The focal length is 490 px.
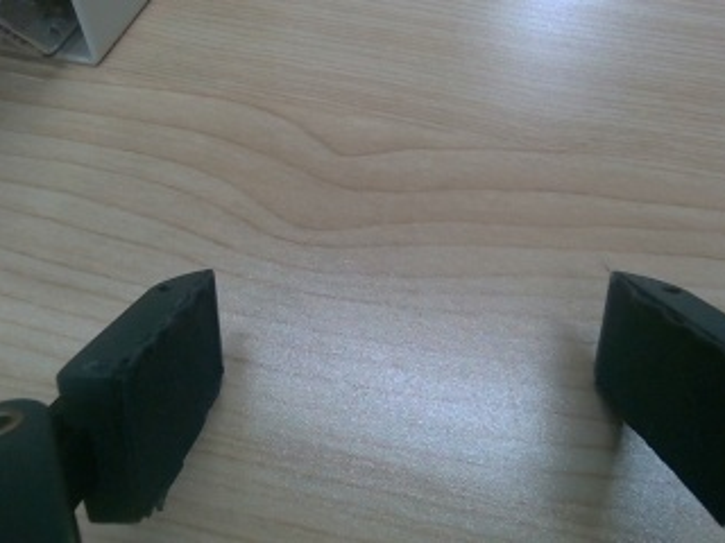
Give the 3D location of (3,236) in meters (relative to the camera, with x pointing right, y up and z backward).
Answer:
(-0.088, 0.009, -0.121)

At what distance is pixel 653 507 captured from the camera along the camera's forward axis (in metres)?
0.09

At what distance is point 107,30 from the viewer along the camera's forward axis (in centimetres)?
15.1

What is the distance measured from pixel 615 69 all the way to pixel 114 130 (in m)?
0.15

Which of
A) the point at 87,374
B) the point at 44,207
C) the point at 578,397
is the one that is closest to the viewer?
the point at 87,374

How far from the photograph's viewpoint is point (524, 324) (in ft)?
0.35

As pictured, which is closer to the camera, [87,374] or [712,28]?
[87,374]

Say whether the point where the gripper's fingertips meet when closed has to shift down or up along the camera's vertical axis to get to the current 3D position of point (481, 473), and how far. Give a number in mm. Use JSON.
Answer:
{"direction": "down", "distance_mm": 30}

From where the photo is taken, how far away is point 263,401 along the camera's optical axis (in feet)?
0.33

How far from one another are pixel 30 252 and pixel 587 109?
0.498 ft

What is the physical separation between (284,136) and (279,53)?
0.04 m

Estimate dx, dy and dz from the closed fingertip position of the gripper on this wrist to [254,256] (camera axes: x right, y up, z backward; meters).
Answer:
(-0.035, 0.012, -0.005)

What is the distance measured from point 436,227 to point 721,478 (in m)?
0.07

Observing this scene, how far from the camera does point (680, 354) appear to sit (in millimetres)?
70

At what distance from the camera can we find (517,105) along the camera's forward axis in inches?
5.54

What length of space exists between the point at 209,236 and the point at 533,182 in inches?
3.28

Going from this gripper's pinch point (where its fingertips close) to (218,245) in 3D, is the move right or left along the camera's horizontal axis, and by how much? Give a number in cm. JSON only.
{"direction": "left", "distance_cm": 4.4}

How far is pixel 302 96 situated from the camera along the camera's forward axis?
143mm

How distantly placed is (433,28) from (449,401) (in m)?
0.12

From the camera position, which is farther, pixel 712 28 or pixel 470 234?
pixel 712 28

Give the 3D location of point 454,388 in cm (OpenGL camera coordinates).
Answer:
(1.9, -2.4, -10.2)

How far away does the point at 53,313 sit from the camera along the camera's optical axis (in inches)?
4.36

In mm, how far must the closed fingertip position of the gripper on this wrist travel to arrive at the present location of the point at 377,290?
7

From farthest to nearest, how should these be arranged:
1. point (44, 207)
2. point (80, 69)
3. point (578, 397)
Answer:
1. point (80, 69)
2. point (44, 207)
3. point (578, 397)

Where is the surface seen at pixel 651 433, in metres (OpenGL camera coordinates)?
(0.046, -0.026, -0.077)

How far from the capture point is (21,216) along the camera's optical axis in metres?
0.12

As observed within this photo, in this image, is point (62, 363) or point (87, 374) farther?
point (62, 363)
